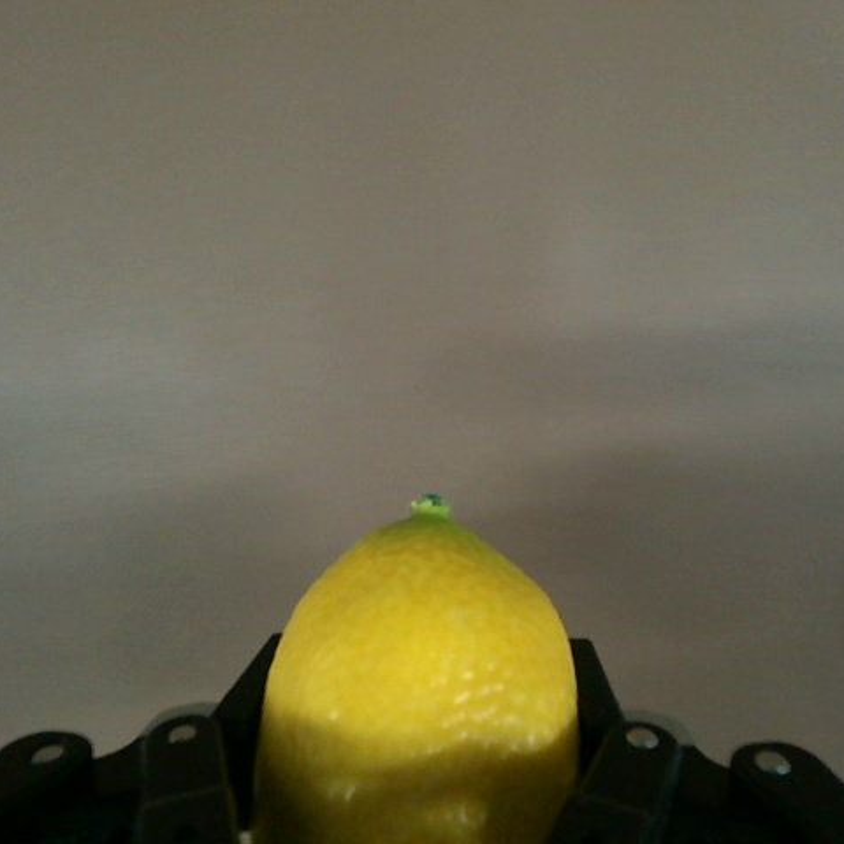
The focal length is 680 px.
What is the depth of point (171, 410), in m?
0.28
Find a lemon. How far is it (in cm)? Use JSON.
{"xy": [419, 721], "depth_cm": 10.5}
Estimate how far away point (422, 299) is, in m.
0.28
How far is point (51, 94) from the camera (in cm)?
26.1
